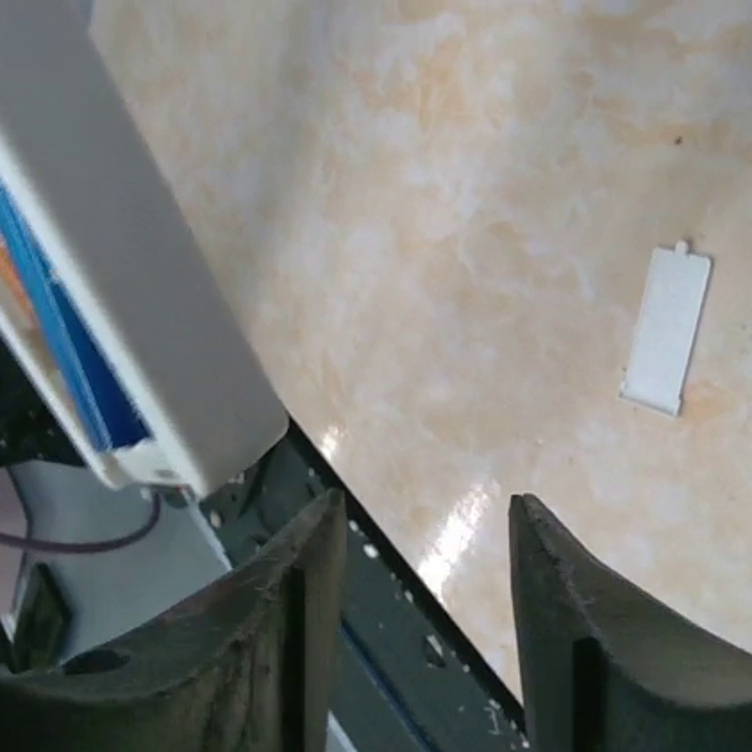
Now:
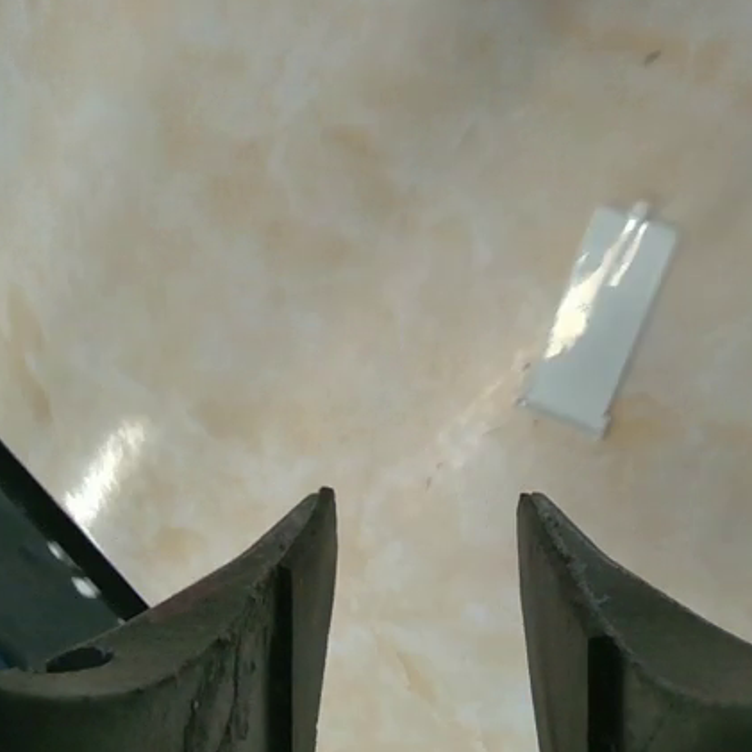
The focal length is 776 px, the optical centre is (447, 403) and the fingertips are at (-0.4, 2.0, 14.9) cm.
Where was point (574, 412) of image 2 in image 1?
[657, 399]
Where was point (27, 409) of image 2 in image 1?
[335, 432]
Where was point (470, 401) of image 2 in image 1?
[590, 398]
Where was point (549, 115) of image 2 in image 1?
[617, 192]
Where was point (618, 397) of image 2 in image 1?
[686, 384]
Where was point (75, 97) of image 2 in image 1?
[351, 229]
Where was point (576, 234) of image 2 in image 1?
[643, 271]
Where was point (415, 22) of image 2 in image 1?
[532, 147]
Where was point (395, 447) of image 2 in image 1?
[547, 436]
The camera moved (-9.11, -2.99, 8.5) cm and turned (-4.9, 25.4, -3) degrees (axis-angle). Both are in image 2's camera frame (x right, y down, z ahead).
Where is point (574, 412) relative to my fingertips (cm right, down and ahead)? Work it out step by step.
Match in image 1: (657, 399)
Lens distortion: small
With the camera's turn undone = (657, 399) rotated by (4.9, -25.4, 3) degrees = (308, 334)
Shift in x = 308 - 574 = -266 px
Pixels from centre = 308 - 447 = -139 px
Depth = (focal length · move right - pixels from centre · move ahead) / shift = (776 · (-9.11) - (-139) · 8.5) / (-266) = (-7069.36 - (-1181.5)) / (-266) = -5887.86 / (-266) = 22.1 cm
Right of the camera = (x - centre x) · depth / focal length = (574 - 447) · 22.1 / 776 = 3.6 cm
Down from the camera = (y - centre y) · depth / focal length = (412 - 403) · 22.1 / 776 = 0.3 cm
Offset = (right, down, depth) - fingertips = (3.6, 0.3, 22.1) - (-0.4, 2.0, 14.9) = (4.0, -1.7, 7.2) cm
Would the fingertips close on that exact spot? no
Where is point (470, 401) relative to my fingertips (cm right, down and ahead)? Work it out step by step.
Match in image 1: (590, 398)
Lens distortion: small
With the camera's turn undone = (590, 398) rotated by (4.9, -25.4, 3) degrees = (241, 328)
Shift in x = 241 - 470 = -229 px
Pixels from centre = 241 - 447 = -206 px
Depth = (focal length · move right - pixels from centre · move ahead) / shift = (776 · (-9.11) - (-206) · 8.5) / (-229) = (-7069.36 - (-1751)) / (-229) = -5318.36 / (-229) = 23.2 cm
Right of the camera = (x - centre x) · depth / focal length = (470 - 447) · 23.2 / 776 = 0.7 cm
Down from the camera = (y - centre y) · depth / focal length = (401 - 403) · 23.2 / 776 = -0.1 cm
Offset = (right, down, depth) - fingertips = (0.7, -0.1, 23.2) - (-0.4, 2.0, 14.9) = (1.1, -2.1, 8.3) cm
Would the fingertips close on that exact spot? no
